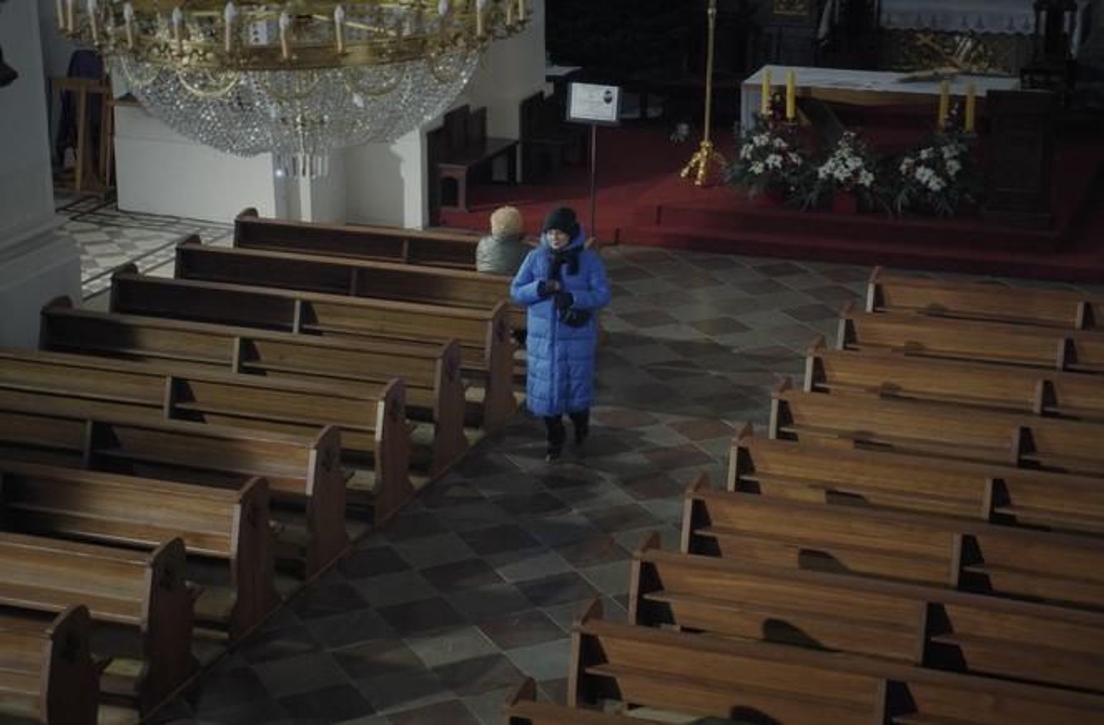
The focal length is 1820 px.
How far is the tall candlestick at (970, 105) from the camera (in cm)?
1400.0
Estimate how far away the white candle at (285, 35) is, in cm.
543.9
